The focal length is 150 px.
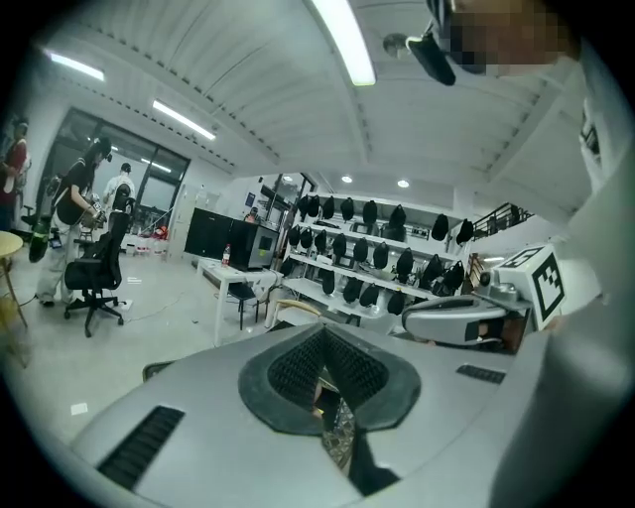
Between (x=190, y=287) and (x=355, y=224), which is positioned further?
(x=190, y=287)

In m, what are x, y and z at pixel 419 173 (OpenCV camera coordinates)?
(1.495, -1.196, 1.845)

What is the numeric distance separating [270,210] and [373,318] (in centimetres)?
530.0

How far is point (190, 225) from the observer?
118.3cm

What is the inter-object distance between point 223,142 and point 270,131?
1.329 m

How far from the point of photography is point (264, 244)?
1.475 metres

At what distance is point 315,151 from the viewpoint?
2.383 m

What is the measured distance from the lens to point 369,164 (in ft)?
6.900

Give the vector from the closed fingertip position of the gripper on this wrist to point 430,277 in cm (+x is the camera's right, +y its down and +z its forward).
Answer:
(99.2, 17.1, 105.5)

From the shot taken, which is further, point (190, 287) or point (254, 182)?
point (254, 182)

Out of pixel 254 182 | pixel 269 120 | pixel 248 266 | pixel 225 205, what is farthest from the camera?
pixel 254 182

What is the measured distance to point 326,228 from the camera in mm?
1670

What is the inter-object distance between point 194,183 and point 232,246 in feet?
10.358

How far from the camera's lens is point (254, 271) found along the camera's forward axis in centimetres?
146.7

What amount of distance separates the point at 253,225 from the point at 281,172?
228.0 cm

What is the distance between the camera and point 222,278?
3.585ft

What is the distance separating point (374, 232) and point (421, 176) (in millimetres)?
1328

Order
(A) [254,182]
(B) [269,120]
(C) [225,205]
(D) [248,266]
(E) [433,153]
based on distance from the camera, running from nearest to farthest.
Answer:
1. (D) [248,266]
2. (E) [433,153]
3. (B) [269,120]
4. (C) [225,205]
5. (A) [254,182]

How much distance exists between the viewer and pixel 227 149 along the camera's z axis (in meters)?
2.705

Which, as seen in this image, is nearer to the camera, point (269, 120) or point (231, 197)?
point (269, 120)

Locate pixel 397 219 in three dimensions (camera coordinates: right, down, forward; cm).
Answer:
(74.9, -31.7, 132.7)

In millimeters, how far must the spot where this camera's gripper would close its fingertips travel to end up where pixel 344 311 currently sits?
1495

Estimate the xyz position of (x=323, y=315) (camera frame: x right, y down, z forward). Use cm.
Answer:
(6.8, 94.9, 216.8)

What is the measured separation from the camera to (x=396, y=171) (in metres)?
1.977

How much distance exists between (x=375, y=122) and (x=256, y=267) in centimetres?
221.0

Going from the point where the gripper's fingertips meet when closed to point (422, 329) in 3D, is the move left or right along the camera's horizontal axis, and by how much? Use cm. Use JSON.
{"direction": "right", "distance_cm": 9.5}

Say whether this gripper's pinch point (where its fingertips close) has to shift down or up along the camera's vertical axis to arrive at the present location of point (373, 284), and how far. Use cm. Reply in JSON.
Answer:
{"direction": "down", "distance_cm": 25.2}
